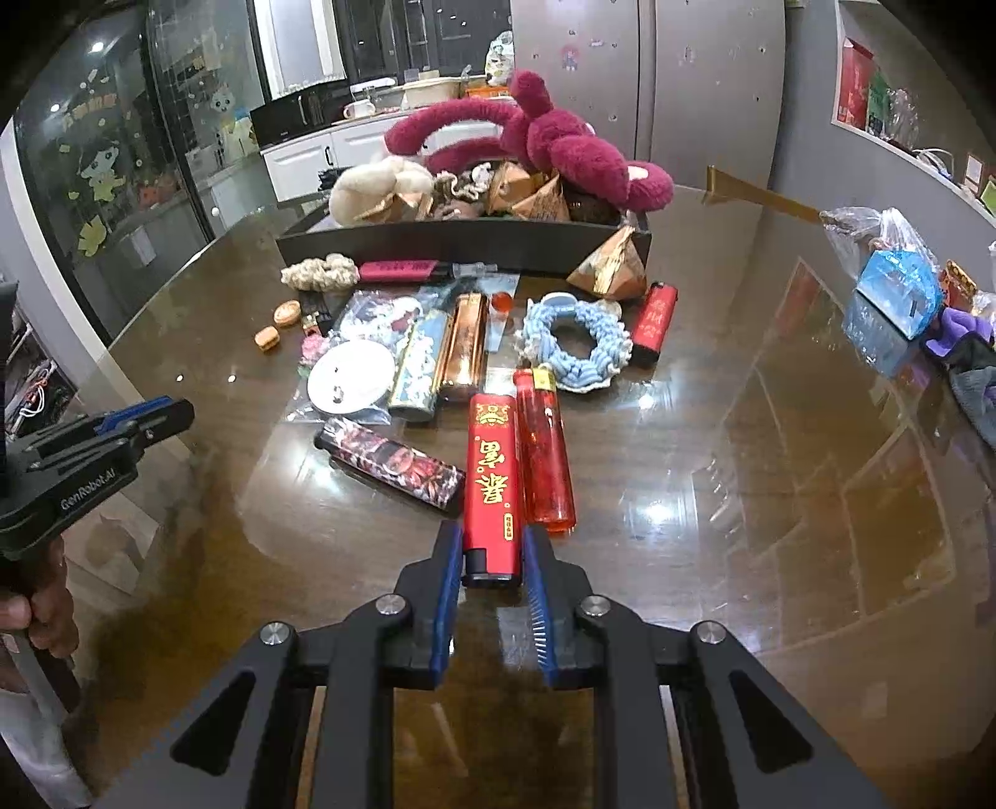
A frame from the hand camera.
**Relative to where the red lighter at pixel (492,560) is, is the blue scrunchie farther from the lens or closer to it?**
Farther

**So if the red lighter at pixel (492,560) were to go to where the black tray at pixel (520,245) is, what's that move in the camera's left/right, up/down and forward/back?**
2.0 cm to the right, then 17.1 cm up, then 13.1 cm forward

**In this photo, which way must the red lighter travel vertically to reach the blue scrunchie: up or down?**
Up

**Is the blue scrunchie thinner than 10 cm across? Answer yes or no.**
Yes

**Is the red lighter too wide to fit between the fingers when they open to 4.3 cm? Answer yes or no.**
No

